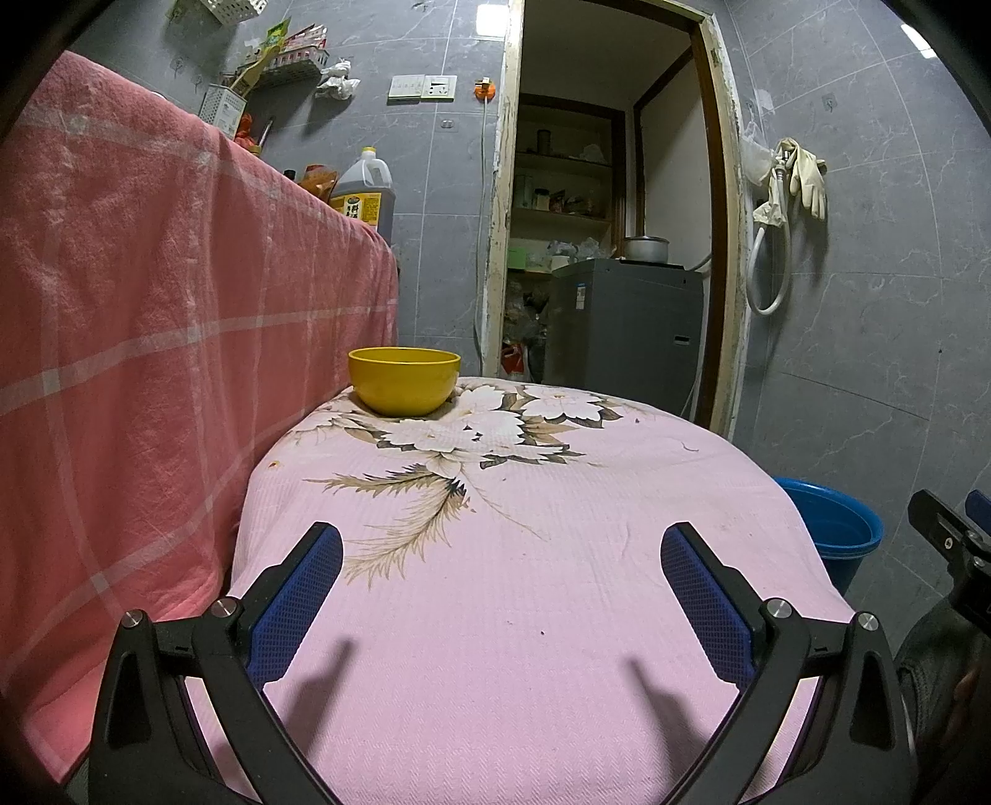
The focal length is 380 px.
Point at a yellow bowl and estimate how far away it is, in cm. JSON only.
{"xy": [404, 379], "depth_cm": 40.1}
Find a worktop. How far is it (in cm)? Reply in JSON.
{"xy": [527, 619], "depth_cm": 14.5}
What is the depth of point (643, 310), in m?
1.265
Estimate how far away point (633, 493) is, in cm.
25.7
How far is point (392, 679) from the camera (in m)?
0.109
